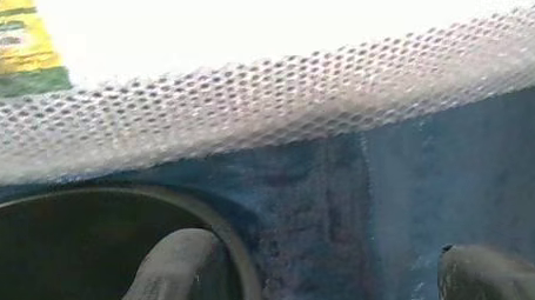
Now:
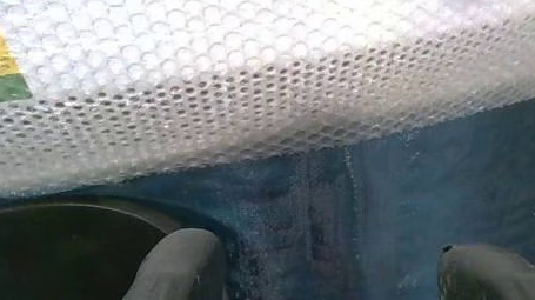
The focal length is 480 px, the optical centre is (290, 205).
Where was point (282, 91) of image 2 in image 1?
[303, 79]
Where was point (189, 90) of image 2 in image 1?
[217, 79]
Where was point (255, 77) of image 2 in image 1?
[278, 66]
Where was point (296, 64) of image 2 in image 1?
[316, 53]
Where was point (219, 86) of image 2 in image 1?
[244, 75]
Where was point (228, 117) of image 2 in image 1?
[252, 104]
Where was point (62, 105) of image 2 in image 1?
[100, 95]
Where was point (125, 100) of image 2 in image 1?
[157, 90]
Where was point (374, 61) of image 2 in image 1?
[389, 50]
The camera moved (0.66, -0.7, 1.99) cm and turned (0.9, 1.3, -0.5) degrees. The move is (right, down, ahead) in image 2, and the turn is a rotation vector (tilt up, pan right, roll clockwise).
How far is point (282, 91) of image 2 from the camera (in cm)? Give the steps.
In image 1: (303, 79)
Lens distortion: small
Without the rotation = (303, 79) rotated by (-0.9, -1.3, 0.5) degrees = (293, 87)
Disparity in x = 293 − 282 = 11 px
Pixels from centre = 293 − 290 = 3 px
Depth = (focal length × move right − pixels from centre × move ahead) ÷ disparity = (480 × 0.66 − 3 × 1.99) ÷ 11 = (316.8 − 5.97) ÷ 11 = 310.83 ÷ 11 = 28.3 cm
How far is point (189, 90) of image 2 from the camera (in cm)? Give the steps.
In image 1: (217, 79)
Lens distortion: small
Without the rotation = (217, 79) rotated by (-0.9, -1.3, 0.5) degrees = (207, 86)
Disparity in x = 207 − 189 = 18 px
Pixels from centre = 207 − 290 = -83 px
Depth = (focal length × move right − pixels from centre × move ahead) ÷ disparity = (480 × 0.66 − (-83) × 1.99) ÷ 18 = (316.8 − (-165.17)) ÷ 18 = 481.97 ÷ 18 = 26.8 cm
